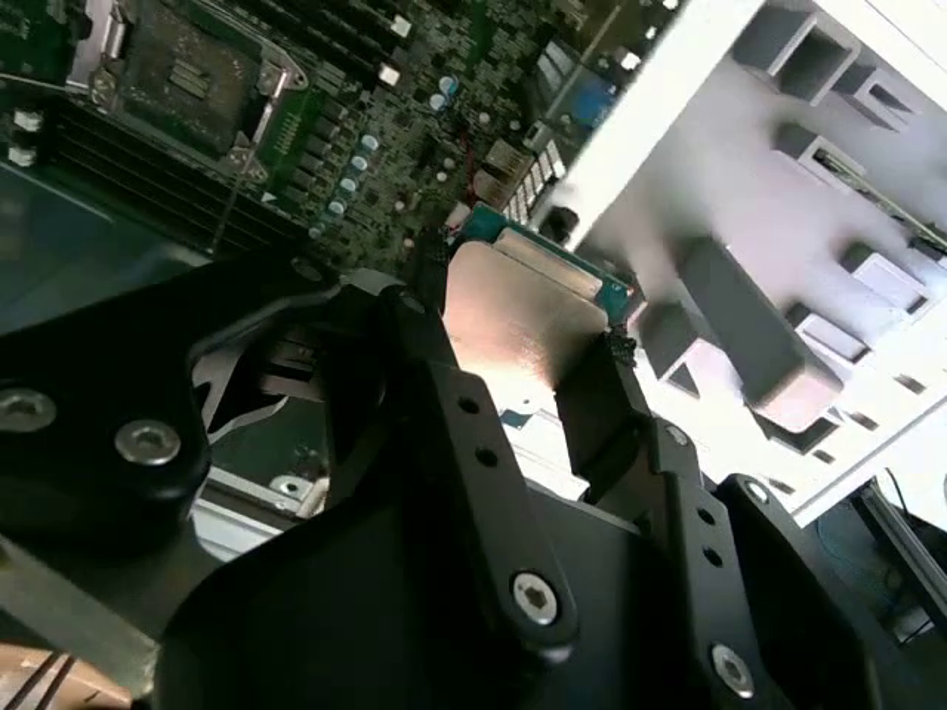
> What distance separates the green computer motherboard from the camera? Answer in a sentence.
The green computer motherboard sits 12.0 in from the camera.
